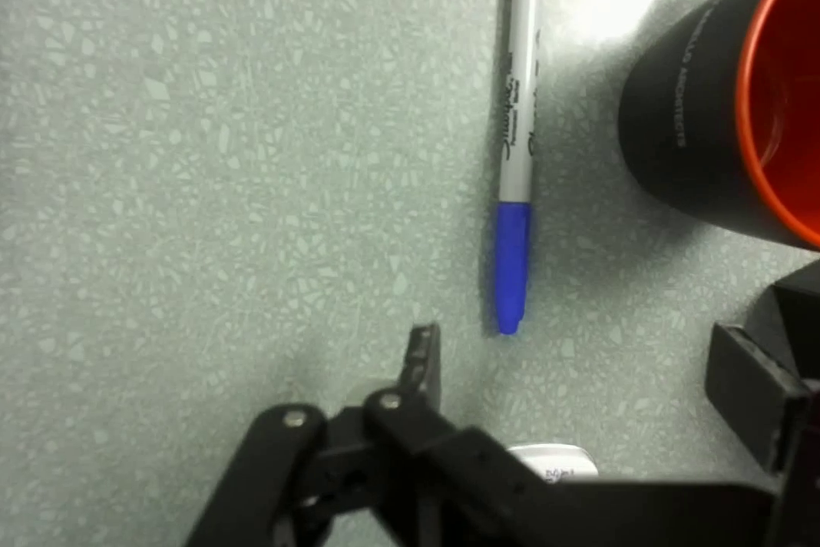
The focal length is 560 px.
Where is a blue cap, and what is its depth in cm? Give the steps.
Position in the image: (512, 212)
Edges: (508, 334), (514, 203)
Size in the image = √((514 − 508)² + (334 − 203)²) = 131 px
Actual size ≈ 5.1 cm
Distance from the camera = focal length × actual size / size in the image = 560 × 5.1 / 131 = 21.8 cm
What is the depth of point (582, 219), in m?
0.228
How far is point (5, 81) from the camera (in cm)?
18.2
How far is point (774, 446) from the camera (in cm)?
12.8
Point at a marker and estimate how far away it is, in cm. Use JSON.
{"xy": [512, 244], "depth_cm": 21.4}
